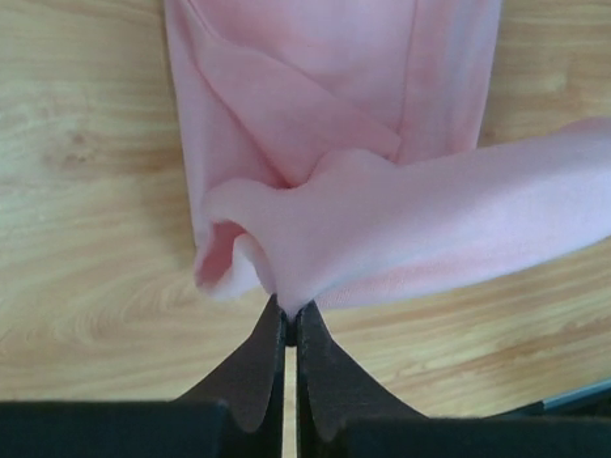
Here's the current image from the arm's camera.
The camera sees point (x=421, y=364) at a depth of 0.415 meters.
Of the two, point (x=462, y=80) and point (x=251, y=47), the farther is point (x=462, y=80).
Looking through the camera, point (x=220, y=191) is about 0.275 meters away.
